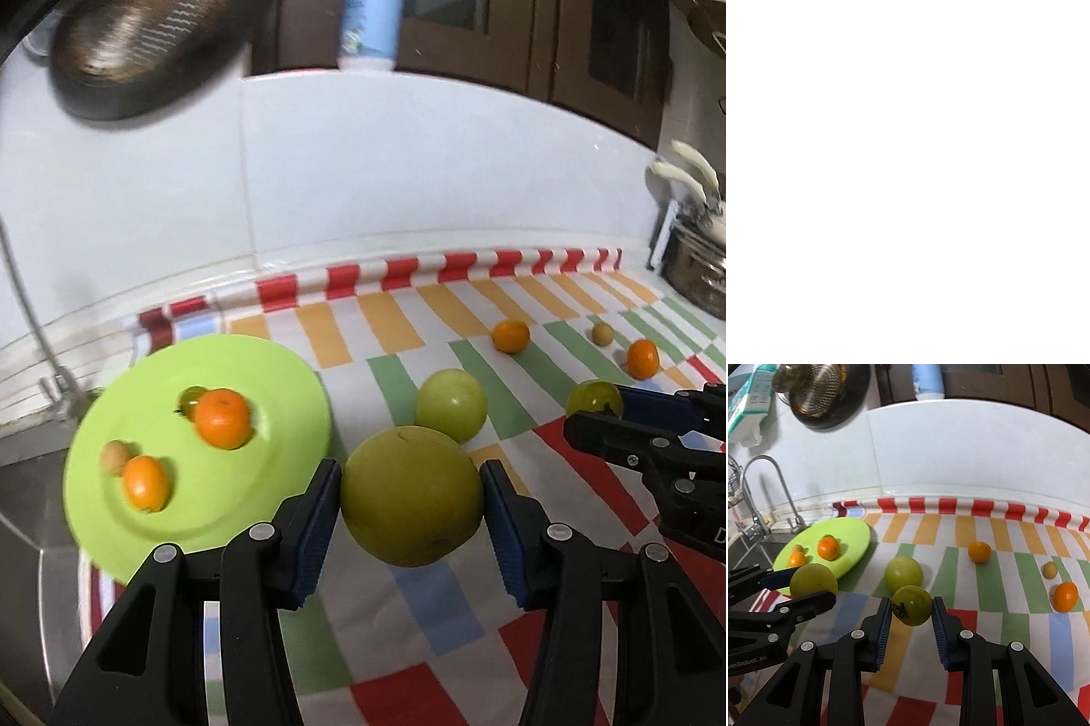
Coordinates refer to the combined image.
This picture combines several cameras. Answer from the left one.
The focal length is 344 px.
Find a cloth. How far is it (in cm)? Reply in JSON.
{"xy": [391, 330], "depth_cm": 32.4}
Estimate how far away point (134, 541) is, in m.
0.14
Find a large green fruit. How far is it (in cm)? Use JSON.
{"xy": [410, 502], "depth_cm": 9.1}
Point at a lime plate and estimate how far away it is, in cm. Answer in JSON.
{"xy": [134, 536], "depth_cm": 14.1}
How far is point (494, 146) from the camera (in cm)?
32.5
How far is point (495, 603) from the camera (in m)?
0.15
